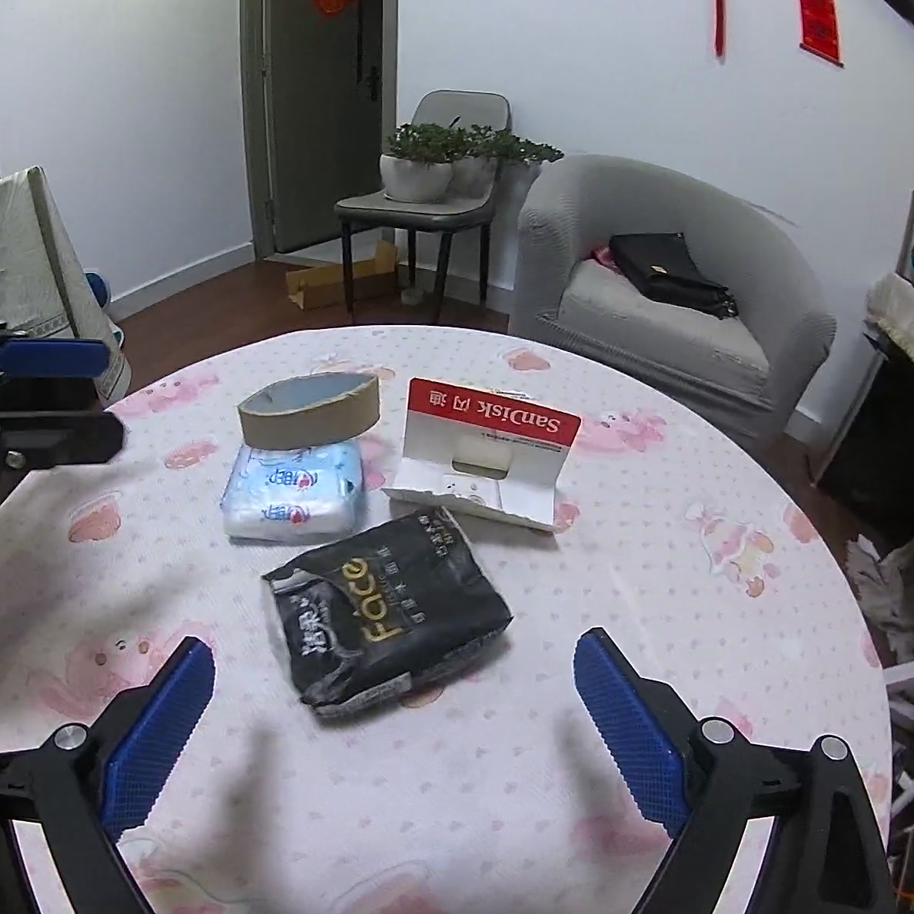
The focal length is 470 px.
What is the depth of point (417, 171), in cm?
109.8
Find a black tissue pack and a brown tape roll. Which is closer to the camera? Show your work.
Black tissue pack: at (387, 611), depth ≈ 14.7 cm
Brown tape roll: at (310, 411), depth ≈ 19.6 cm
Comparison: 14.7 < 19.6
Closer: black tissue pack
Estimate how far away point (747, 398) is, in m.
0.745
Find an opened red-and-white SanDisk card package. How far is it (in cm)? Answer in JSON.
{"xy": [486, 453], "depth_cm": 21.3}
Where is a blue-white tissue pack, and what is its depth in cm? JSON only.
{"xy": [298, 488], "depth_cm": 19.1}
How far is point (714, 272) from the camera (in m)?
0.915
